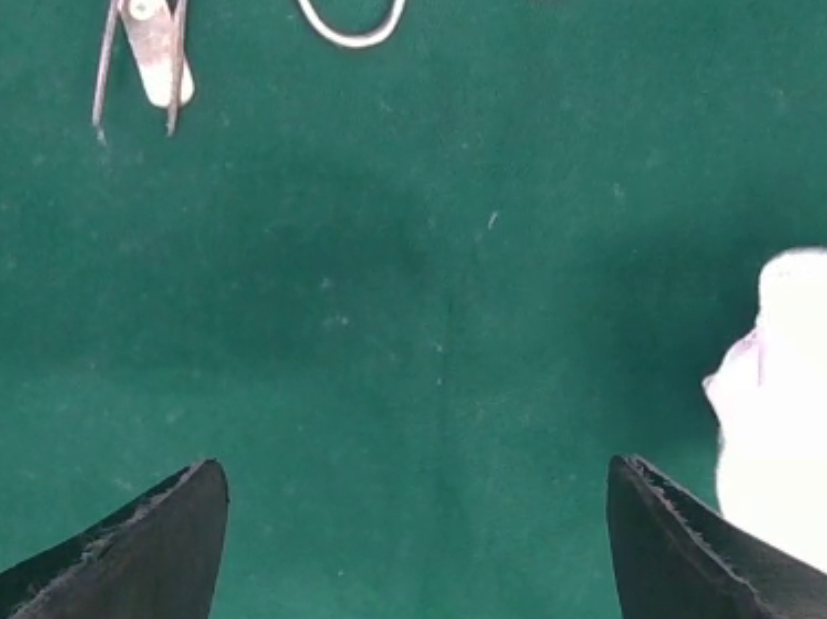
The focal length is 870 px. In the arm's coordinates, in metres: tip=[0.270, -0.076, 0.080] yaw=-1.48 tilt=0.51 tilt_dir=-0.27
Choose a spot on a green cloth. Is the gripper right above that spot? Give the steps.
Green cloth: at (434, 270)
Spot straight below the gripper: (375, 335)
Error right in the picture ≈ 0.014 m
Error up in the picture ≈ 0.015 m
Picture right, in the arm's axes = (cos(yaw), sin(yaw)) = (cos(-1.48), sin(-1.48)) = (0.091, -0.996)
Picture up, in the arm's axes = (-sin(yaw), cos(yaw)) = (0.996, 0.091)
Move = error right · picture right + error up · picture up = 0.014 · (0.091, -0.996) + 0.015 · (0.996, 0.091) = (0.016, -0.013) m
New position = tip + move = (0.270, -0.076) + (0.016, -0.013) = (0.286, -0.089) m
Distance to move = √(0.016² + (-0.013)²) = 0.021 m
Lined up (within 0.02 m)? 0.021 ≥ 0.02, so no
